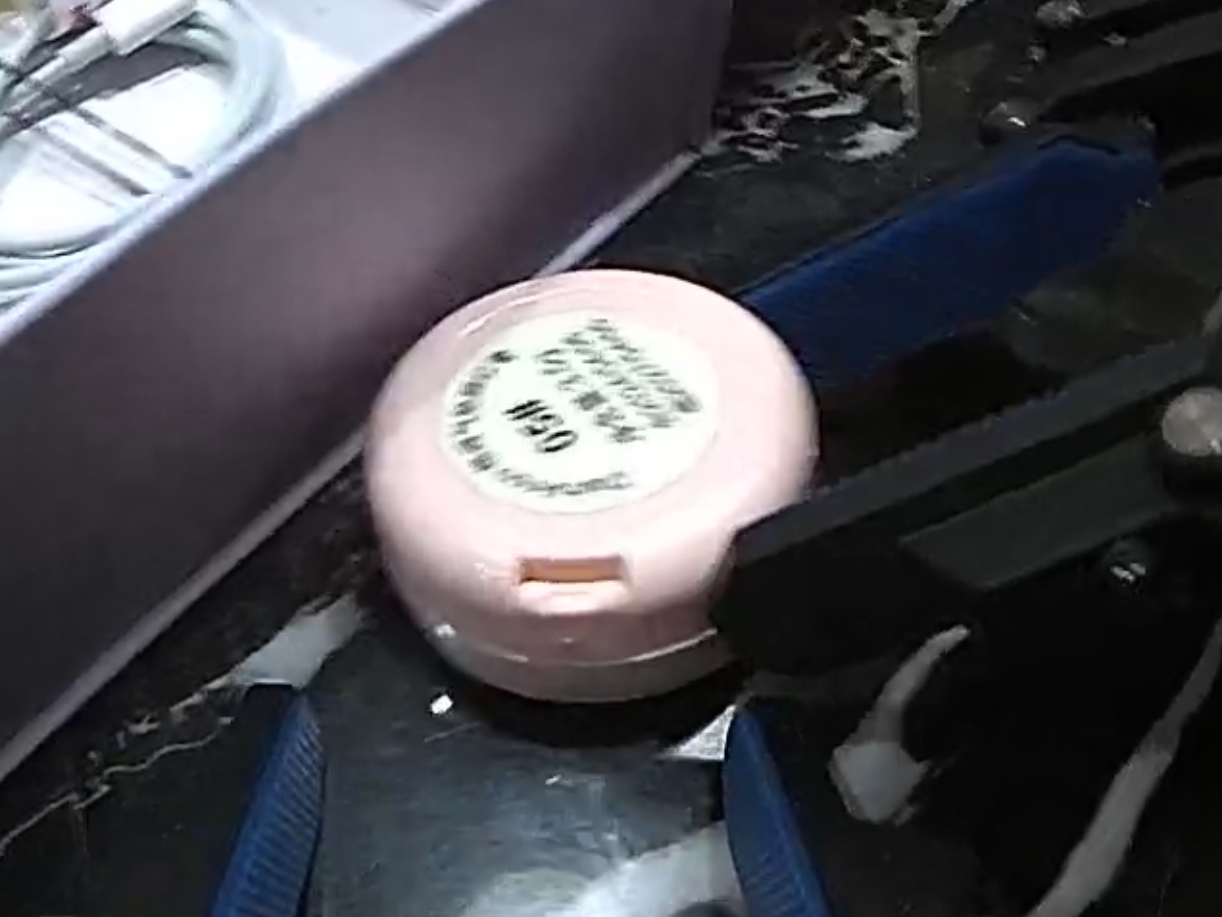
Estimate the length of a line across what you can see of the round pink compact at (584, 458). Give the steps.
Real size: about 4.9 cm
Endpoints: (477, 678), (674, 278)
Size in the image = sqrt((674 - 477)^2 + (678 - 278)^2) = 446 px
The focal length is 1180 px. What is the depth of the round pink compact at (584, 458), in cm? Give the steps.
Depth = focal length * real size / size in the image = 1180 * 4.9 / 446 = 13.0 cm
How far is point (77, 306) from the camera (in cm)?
9.2
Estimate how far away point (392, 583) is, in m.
0.126
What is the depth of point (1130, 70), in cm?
12.6
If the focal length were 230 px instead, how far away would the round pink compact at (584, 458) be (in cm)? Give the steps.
Depth = focal length * real size / size in the image = 230 * 4.9 / 446 = 2.5 cm
